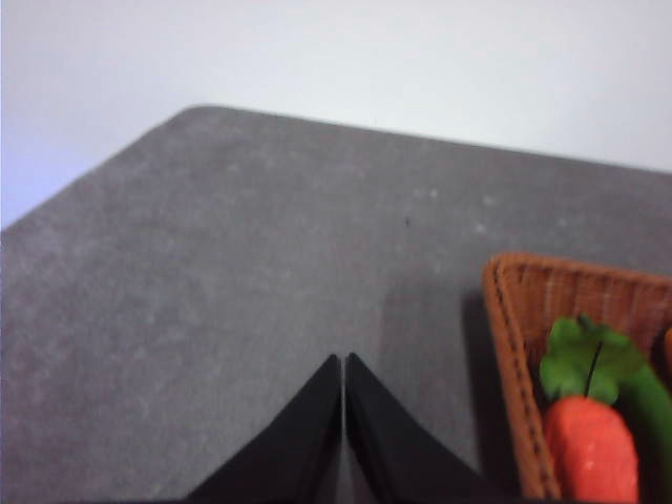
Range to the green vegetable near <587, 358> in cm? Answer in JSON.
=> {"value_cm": 26.3}
